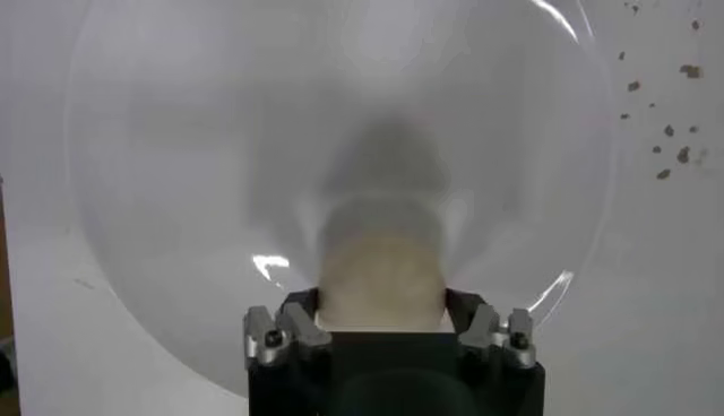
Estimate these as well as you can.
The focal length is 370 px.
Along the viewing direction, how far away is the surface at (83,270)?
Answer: 0.237 m
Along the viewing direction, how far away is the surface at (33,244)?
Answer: 0.233 m
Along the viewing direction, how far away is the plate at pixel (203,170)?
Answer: 0.232 m
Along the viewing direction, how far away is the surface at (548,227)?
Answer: 0.249 m
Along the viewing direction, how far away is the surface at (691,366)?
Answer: 0.272 m
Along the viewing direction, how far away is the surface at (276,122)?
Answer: 0.232 m
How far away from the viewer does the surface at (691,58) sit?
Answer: 0.249 m
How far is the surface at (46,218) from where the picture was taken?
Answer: 0.232 m
